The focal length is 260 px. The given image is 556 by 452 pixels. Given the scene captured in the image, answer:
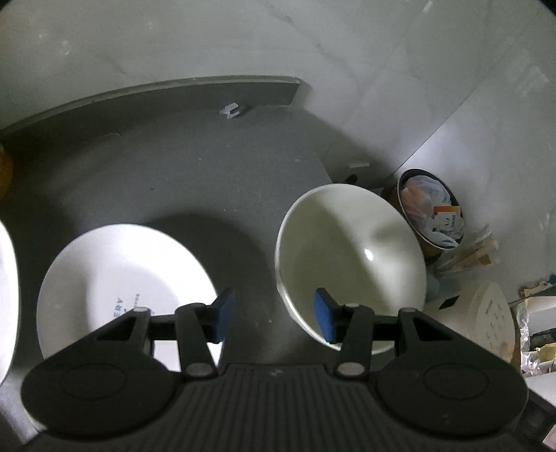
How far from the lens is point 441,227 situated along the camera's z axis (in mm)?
523

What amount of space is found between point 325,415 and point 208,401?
2.5 cm

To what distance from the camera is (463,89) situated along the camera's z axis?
1.507ft

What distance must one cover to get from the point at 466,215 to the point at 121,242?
805 millimetres

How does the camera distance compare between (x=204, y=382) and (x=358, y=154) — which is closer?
(x=204, y=382)

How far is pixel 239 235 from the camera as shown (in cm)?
26.5

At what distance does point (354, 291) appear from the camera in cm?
22.6

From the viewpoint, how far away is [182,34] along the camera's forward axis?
21.8 cm

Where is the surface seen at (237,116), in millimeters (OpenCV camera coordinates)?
(-52, -160, 335)

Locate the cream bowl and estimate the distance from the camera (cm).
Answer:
(351,257), 24.1 cm

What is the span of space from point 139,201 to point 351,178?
618 mm

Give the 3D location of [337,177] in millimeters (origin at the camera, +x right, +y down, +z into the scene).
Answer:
(176, -153, 712)

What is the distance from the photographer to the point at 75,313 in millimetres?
174

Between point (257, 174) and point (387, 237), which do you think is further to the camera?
point (257, 174)

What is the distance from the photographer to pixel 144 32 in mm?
193

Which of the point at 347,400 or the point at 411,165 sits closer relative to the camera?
the point at 347,400

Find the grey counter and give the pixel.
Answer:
(195, 181)

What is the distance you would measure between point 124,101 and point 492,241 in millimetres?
733

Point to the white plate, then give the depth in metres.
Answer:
[118, 282], 0.202 metres

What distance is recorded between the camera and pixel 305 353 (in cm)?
23.2
